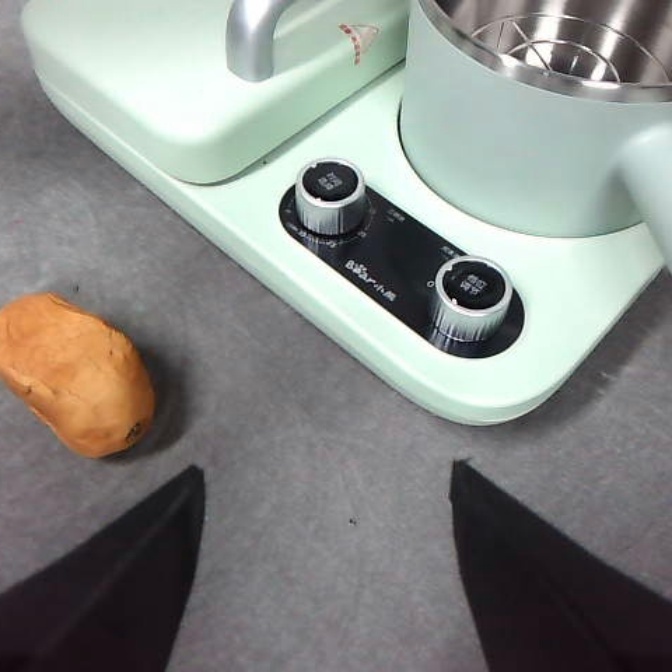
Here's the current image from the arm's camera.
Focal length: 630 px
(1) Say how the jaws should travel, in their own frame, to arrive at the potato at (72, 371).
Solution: 11.2 centimeters to the left, 4.4 centimeters down and 14.9 centimeters forward
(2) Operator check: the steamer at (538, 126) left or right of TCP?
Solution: right
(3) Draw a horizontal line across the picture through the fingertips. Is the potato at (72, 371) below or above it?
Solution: above
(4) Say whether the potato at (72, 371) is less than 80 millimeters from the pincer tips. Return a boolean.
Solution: false
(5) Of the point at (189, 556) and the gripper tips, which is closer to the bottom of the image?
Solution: the point at (189, 556)
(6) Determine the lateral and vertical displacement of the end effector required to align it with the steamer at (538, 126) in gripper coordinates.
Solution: 8.5 centimeters to the right and 5.8 centimeters up
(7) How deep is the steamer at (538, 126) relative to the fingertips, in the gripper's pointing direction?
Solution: 16.3 centimeters
